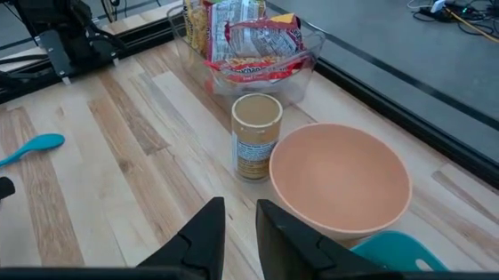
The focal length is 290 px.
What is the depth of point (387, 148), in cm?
33.3
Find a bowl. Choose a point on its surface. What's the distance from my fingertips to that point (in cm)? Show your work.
Where the fingertips would meet: pixel (242, 210), depth ≈ 10.9 cm
Bowl: pixel (340, 177), depth ≈ 37.9 cm
Forward = object depth - fingertip depth = 37.9 - 10.9 = 27.0 cm
Right of the fingertips ≈ 15.5 cm
Down from the fingertips ≈ 0.3 cm
Distance = sqrt(forward^2 + right^2 + down^2) = sqrt(27.0^2 + 15.5^2 + 0.3^2) = 31.1 cm
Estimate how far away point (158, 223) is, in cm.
37.5
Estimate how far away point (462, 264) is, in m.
0.319
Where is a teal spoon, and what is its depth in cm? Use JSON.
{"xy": [45, 141], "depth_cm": 46.6}
